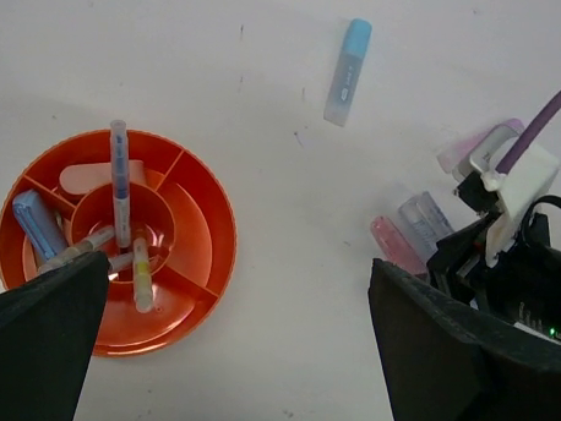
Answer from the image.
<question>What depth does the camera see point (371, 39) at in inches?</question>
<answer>20.5 inches</answer>
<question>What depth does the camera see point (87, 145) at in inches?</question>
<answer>12.4 inches</answer>
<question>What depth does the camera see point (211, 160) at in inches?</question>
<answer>17.0 inches</answer>
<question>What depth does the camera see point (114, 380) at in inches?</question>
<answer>14.4 inches</answer>
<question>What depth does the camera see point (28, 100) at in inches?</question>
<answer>15.3 inches</answer>
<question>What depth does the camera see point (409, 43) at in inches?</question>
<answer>21.2 inches</answer>
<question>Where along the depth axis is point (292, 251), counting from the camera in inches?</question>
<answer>17.3 inches</answer>
